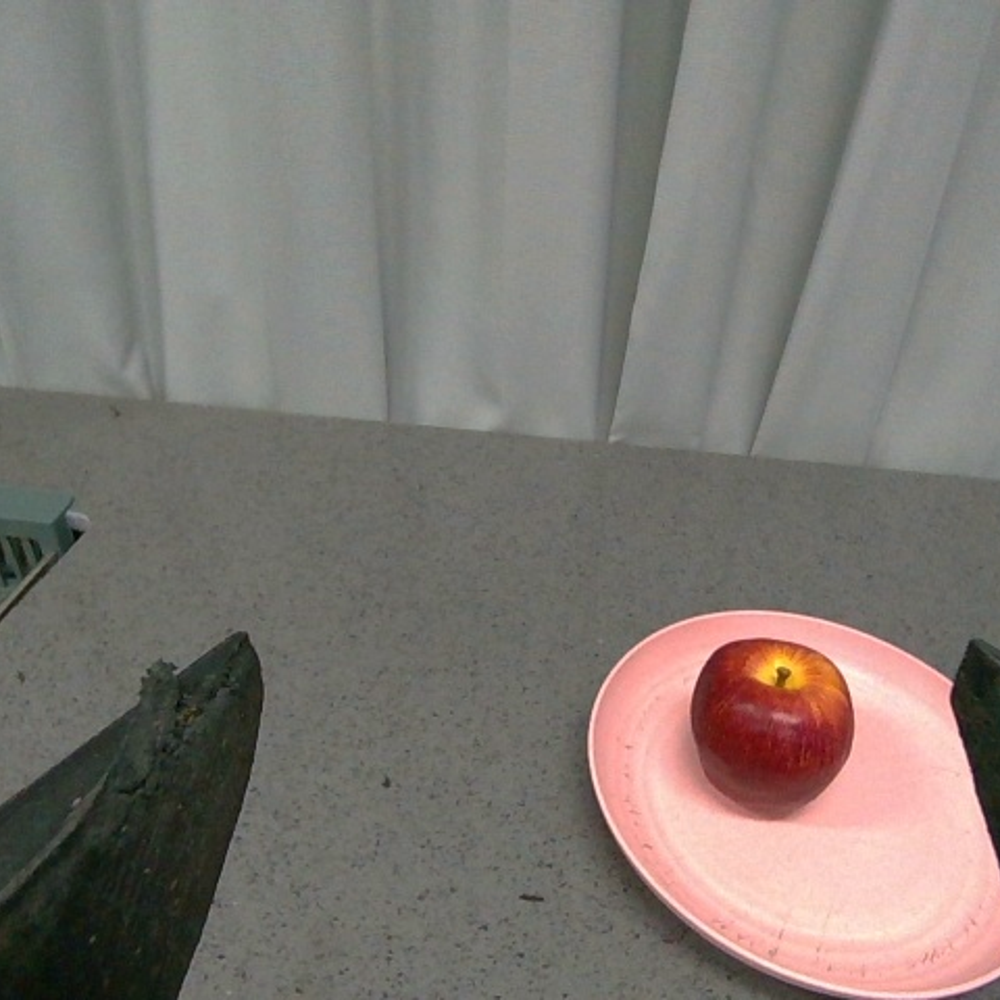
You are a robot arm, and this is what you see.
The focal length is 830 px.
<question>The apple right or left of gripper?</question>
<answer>right</answer>
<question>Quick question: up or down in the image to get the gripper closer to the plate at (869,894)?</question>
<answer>down</answer>
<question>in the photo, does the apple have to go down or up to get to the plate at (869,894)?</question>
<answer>down</answer>
